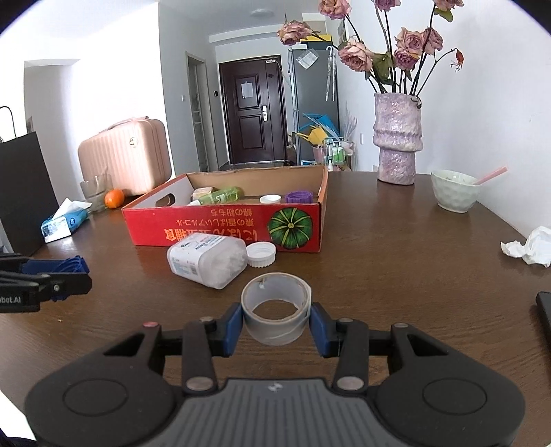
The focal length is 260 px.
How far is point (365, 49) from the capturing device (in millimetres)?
366

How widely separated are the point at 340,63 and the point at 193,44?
2.340 meters

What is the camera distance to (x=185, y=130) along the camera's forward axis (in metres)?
3.044

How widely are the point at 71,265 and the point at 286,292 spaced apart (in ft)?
0.696

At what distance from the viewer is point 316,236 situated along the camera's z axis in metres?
0.327

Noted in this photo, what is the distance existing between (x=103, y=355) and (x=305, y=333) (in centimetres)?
18.5

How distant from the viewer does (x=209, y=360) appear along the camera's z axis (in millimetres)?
67

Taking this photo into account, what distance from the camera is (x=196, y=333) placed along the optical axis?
0.276ft

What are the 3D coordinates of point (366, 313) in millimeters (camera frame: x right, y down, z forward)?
(89, 64, 237)

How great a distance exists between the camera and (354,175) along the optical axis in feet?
2.285

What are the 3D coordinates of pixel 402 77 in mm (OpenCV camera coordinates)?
(292, -397, 444)

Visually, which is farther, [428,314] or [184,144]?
[184,144]

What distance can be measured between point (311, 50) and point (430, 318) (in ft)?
10.757

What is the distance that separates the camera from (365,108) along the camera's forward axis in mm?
1595

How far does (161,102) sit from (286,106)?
262.1cm

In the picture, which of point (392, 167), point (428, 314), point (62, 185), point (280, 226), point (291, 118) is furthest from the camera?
point (291, 118)

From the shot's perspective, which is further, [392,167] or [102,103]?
[102,103]

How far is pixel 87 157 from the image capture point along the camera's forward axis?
0.631 m

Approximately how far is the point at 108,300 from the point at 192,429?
31.7 centimetres

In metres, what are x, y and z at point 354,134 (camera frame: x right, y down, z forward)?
(0.697, -1.027, 2.074)

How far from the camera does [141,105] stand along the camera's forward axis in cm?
238.0

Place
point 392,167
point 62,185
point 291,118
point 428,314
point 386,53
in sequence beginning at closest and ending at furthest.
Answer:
1. point 428,314
2. point 386,53
3. point 392,167
4. point 62,185
5. point 291,118

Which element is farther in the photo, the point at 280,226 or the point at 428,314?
the point at 280,226
